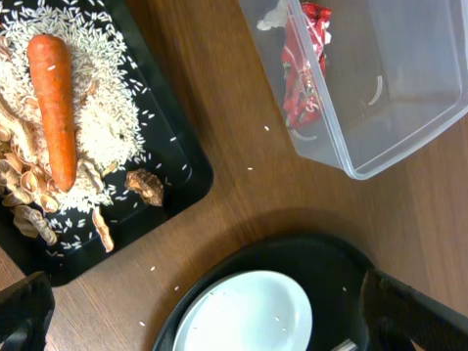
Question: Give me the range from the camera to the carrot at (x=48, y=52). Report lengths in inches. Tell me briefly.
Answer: The carrot at (x=48, y=52) sits about 9.8 inches away.

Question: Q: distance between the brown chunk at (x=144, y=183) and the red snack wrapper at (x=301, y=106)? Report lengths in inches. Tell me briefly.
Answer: 6.7 inches or so.

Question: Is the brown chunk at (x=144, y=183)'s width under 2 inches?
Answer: Yes

